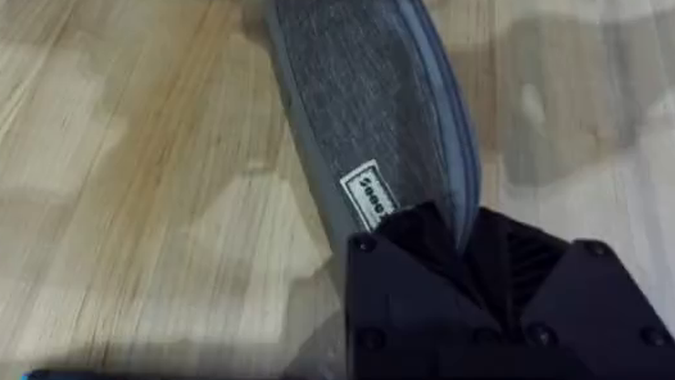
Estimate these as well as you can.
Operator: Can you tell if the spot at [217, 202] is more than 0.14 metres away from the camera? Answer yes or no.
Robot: yes
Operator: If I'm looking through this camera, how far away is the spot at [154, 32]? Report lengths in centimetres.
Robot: That's 28.2 centimetres.
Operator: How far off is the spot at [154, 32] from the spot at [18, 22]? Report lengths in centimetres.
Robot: About 7.3 centimetres, straight-line.
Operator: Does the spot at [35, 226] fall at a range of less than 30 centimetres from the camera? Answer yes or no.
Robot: yes
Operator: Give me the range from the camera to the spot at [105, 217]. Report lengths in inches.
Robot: It's roughly 9.1 inches from the lens.
